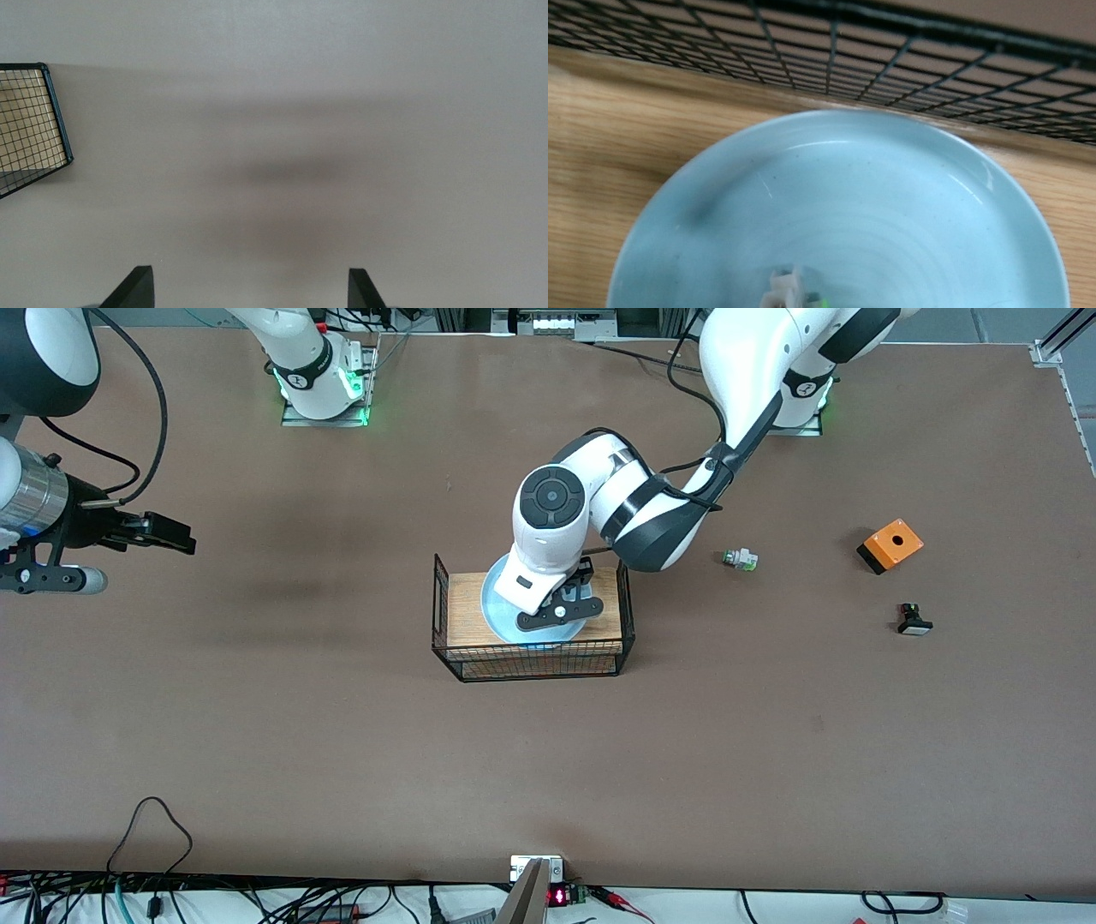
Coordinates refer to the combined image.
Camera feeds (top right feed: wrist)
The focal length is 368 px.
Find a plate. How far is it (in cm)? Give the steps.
Position in the image: (918, 220)
Edges: (615, 268), (1064, 268)
Apparent size = 1064 - 615 = 449 px
Real size: about 17.6 cm
Distance from the camera = focal length * real size / apparent size = 368 * 17.6 / 449 = 14.4 cm
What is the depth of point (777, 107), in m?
0.146
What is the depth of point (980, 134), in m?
0.151
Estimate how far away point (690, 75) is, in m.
0.143
